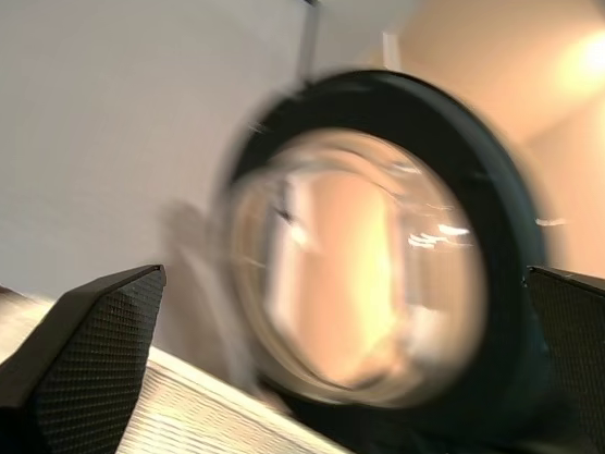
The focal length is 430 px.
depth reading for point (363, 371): 16.5 inches
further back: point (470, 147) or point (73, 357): point (470, 147)
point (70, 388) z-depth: 2.7 inches
